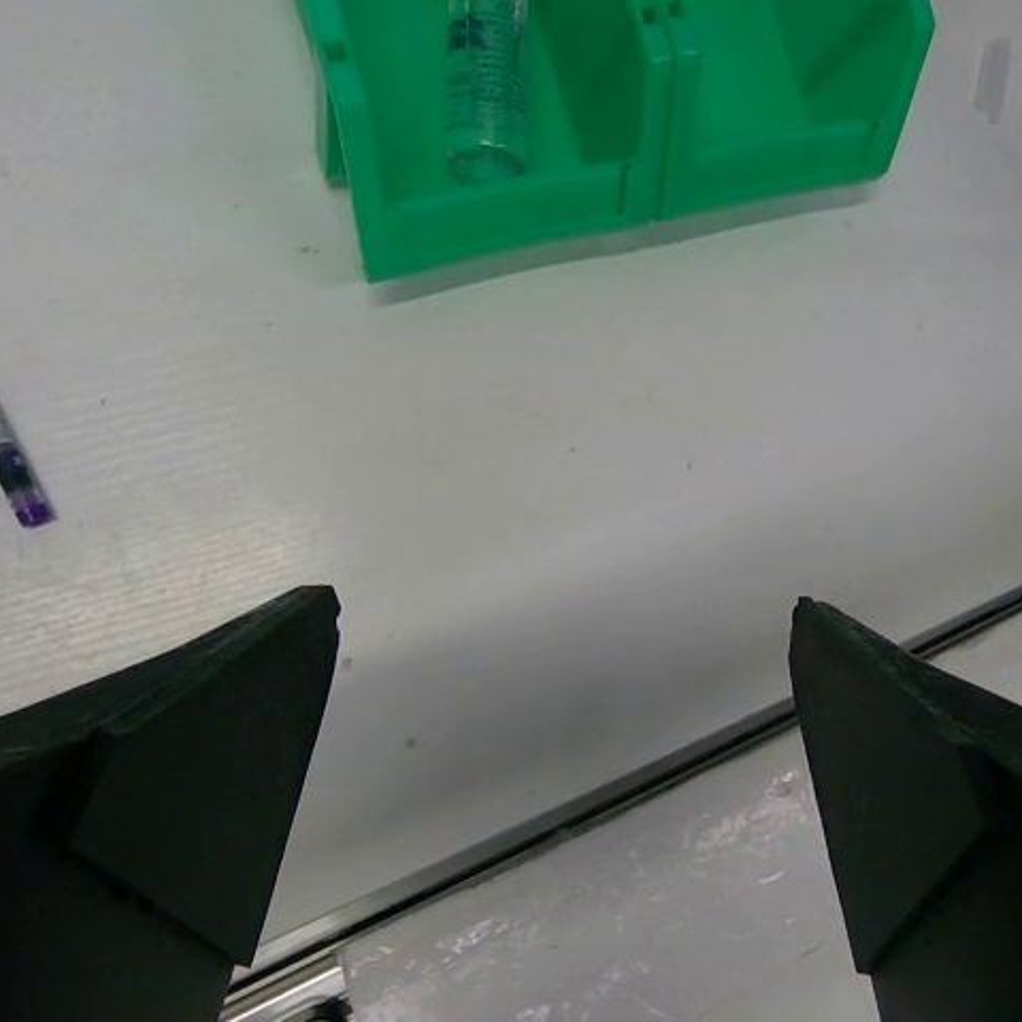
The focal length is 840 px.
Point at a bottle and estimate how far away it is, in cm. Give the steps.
Pixel: (486, 62)
Edges: (447, 91), (524, 90)
Span in pixels = sqrt((524 - 447)^2 + (91 - 90)^2) = 77 px
True span: about 3.1 cm
Depth = focal length * true span / span in pixels = 840 * 3.1 / 77 = 33.8 cm
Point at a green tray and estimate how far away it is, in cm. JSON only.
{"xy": [673, 107], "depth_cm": 30.4}
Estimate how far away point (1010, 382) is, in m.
0.42
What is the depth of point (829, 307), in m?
0.39
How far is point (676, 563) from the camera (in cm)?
35.6
